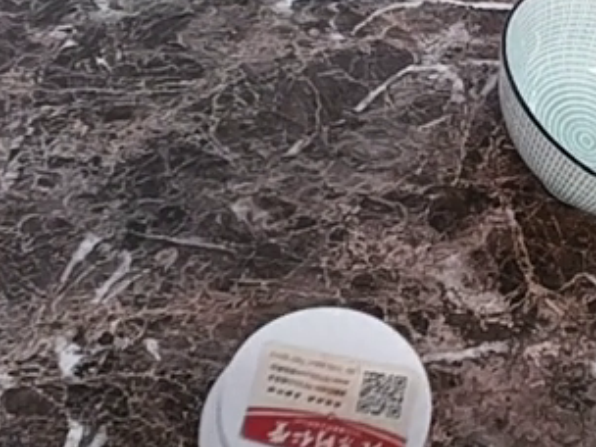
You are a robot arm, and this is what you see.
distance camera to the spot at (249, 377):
12 cm
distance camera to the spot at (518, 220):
27 cm
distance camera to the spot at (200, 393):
23 cm
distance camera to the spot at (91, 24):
31 cm
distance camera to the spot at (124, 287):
24 cm
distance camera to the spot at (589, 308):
25 cm
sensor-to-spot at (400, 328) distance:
24 cm
